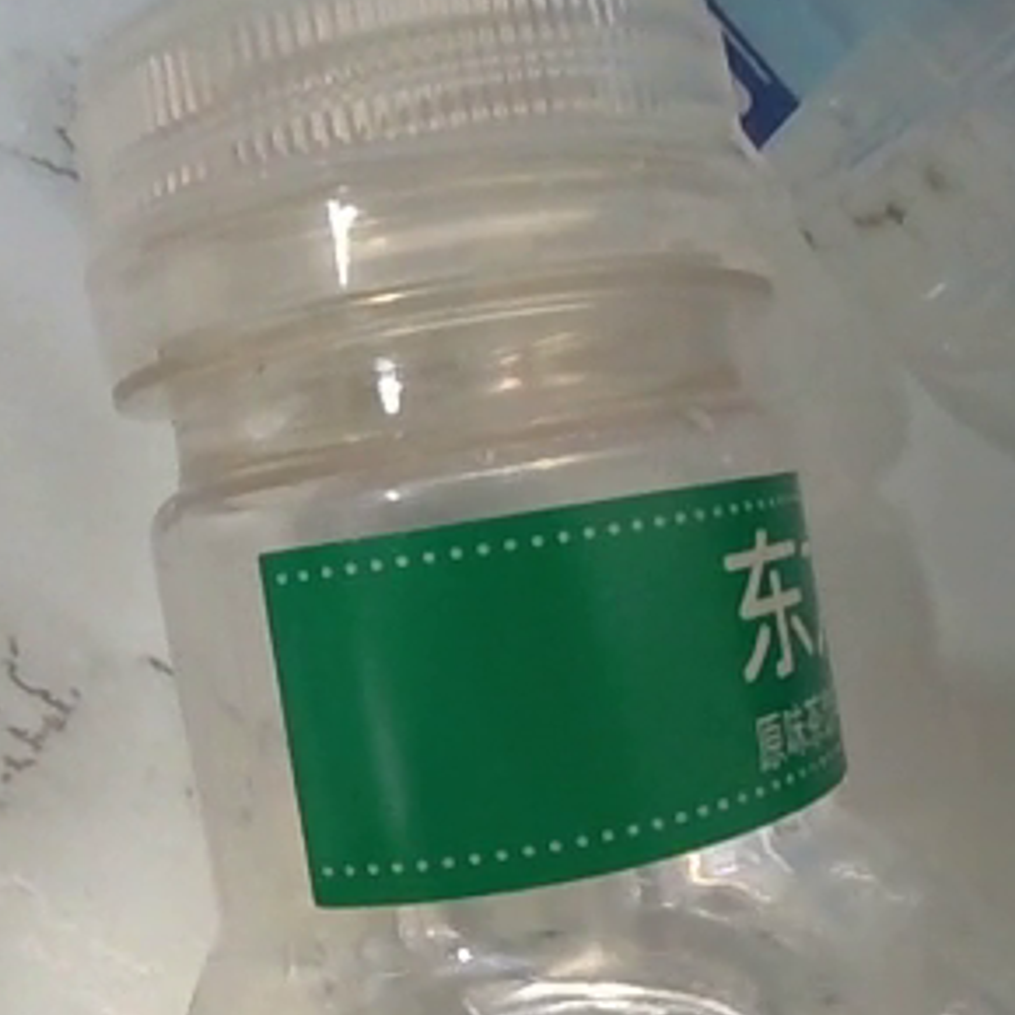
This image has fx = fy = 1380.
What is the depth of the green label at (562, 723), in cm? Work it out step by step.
True span ≈ 1.9 cm
Edges: (528, 513), (587, 875)
Span in pixels = sqrt((587 - 528)^2 + (875 - 513)^2) = 367 px
Depth = focal length * true span / span in pixels = 1380 * 1.9 / 367 = 7.1 cm
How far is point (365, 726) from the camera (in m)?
0.073
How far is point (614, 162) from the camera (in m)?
0.071
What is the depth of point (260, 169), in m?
0.070
